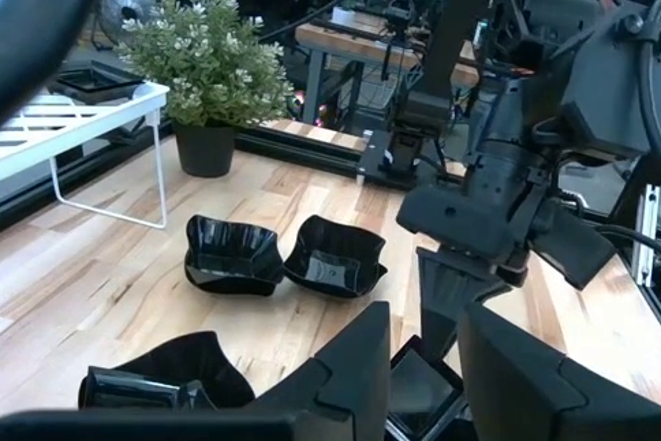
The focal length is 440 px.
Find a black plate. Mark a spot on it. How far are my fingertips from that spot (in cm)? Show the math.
Where the fingertips would meet: pixel (427, 325), depth ≈ 11.0 cm
Black plate: pixel (333, 265), depth ≈ 45.7 cm
Forward = object depth - fingertip depth = 45.7 - 11.0 = 34.7 cm
Right of the fingertips ≈ -6.4 cm
Down from the fingertips ≈ -0.1 cm
Total distance = √(forward² + right² + down²) = √(34.7² + (-6.4)² + (-0.1)²) = 35.3 cm
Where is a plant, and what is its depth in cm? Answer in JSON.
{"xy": [194, 49], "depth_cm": 46.5}
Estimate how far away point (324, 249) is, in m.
0.463
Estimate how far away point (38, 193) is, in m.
0.454
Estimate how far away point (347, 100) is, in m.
2.615
